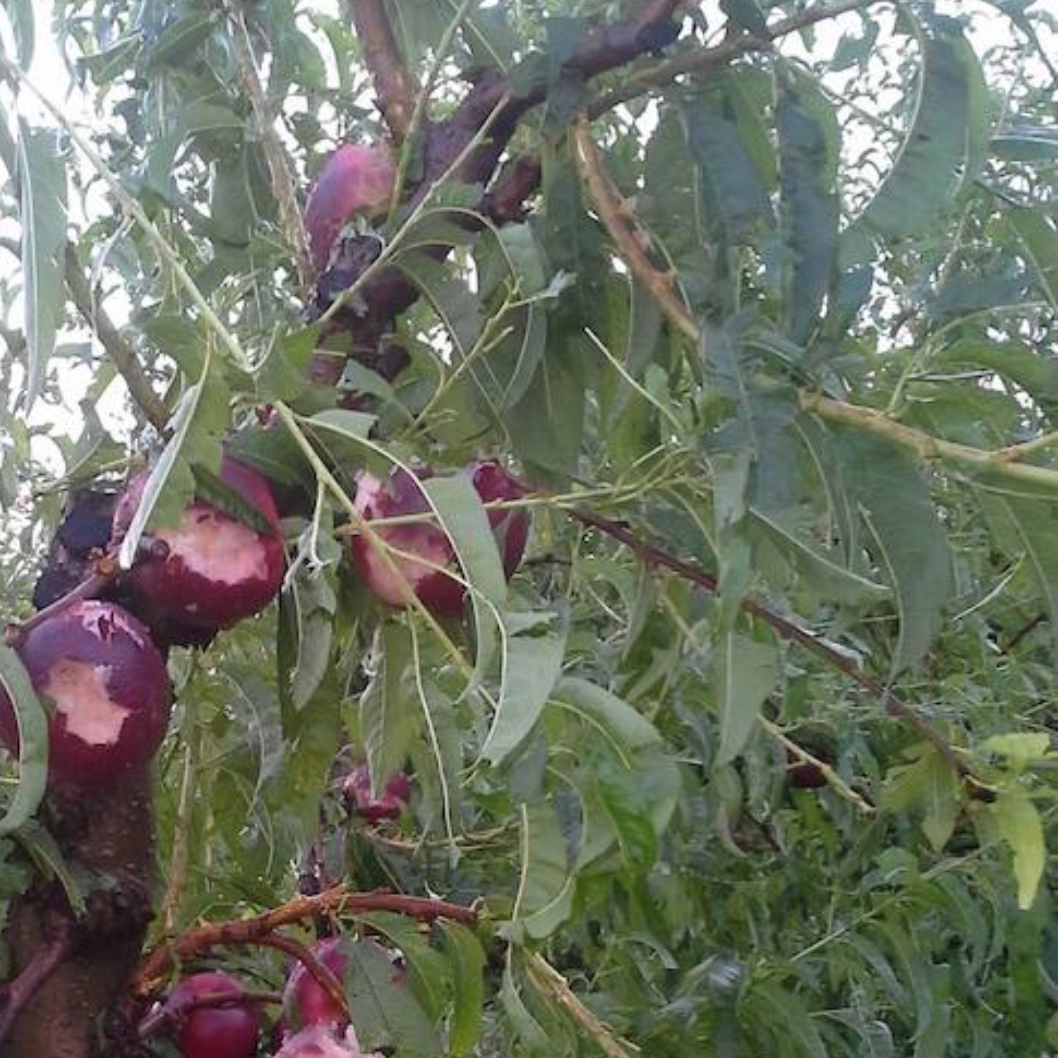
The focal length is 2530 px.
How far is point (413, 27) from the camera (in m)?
1.05
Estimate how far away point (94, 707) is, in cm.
96.3
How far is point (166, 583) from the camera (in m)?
0.96
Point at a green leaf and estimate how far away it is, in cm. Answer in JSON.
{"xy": [40, 249], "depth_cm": 84.5}
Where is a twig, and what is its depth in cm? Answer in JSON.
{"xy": [788, 635], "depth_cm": 104.6}
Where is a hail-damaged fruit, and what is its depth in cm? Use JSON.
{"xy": [92, 692], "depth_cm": 96.2}
